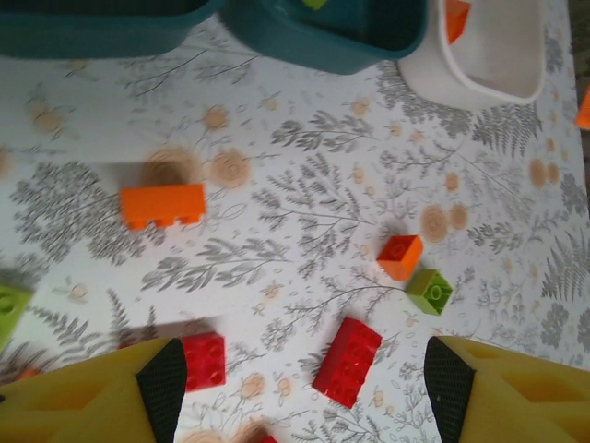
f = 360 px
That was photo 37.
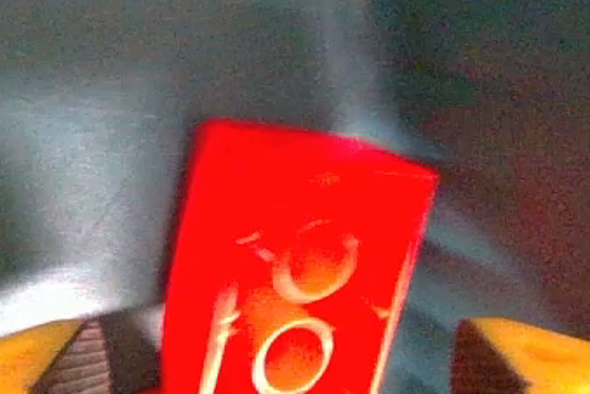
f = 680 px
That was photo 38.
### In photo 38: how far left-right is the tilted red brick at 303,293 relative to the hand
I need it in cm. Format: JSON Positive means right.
{"right_cm": 0.4}

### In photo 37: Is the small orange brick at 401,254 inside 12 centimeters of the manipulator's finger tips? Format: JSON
{"answer": false}

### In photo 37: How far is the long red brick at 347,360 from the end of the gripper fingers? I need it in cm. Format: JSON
{"answer_cm": 20.9}

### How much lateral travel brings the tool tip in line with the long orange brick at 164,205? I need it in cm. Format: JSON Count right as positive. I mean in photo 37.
{"right_cm": -8.1}

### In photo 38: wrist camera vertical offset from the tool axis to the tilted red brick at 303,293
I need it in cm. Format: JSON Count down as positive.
{"down_cm": -0.6}

